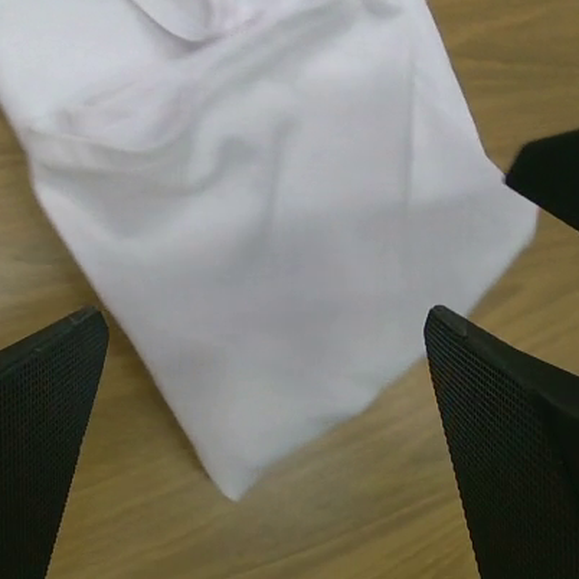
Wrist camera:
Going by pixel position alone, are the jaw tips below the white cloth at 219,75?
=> Yes.
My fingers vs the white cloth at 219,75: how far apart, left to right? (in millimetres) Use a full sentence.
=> The lateral move that lines the hand up with the white cloth at 219,75 is 22 mm left.
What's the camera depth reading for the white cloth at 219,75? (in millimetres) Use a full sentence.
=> The white cloth at 219,75 appears at a camera distance of 243 mm.
